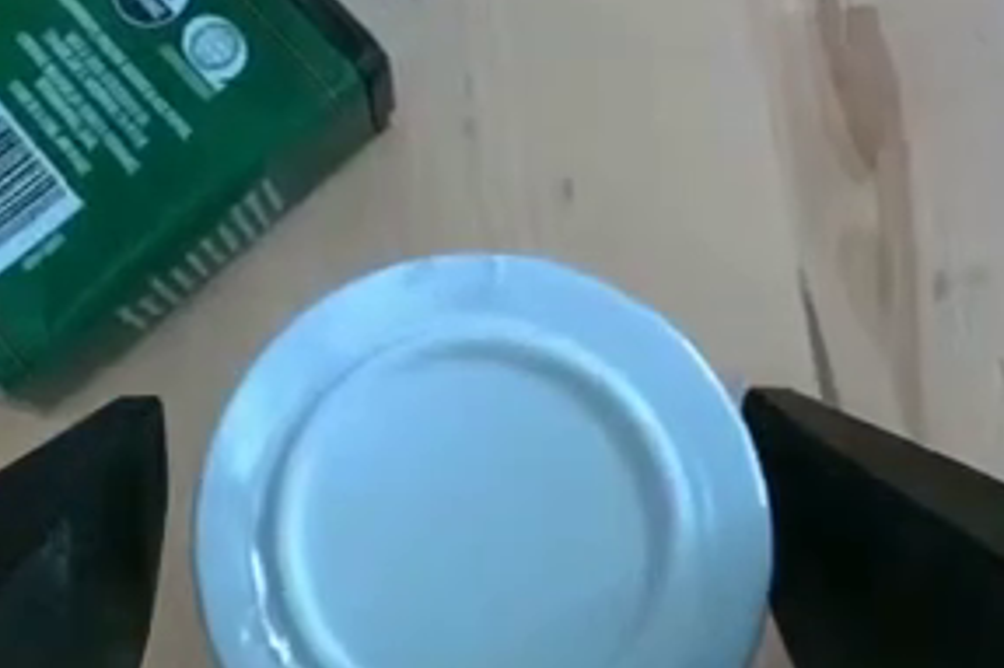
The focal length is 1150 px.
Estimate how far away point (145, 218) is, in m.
0.18
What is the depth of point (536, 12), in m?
0.21
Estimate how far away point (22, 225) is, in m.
0.18
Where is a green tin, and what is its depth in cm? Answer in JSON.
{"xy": [96, 113], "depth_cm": 18.2}
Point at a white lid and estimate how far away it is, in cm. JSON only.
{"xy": [477, 540], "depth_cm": 8.7}
